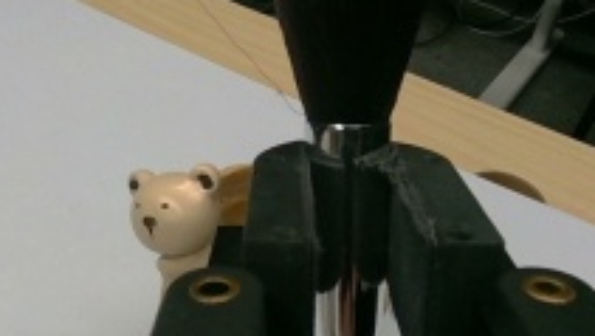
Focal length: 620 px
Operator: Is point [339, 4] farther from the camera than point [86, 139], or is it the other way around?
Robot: point [86, 139]
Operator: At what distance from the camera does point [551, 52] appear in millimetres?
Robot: 1662
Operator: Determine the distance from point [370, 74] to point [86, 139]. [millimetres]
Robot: 298
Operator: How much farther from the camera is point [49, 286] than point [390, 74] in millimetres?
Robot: 194
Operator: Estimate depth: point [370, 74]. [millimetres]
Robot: 78
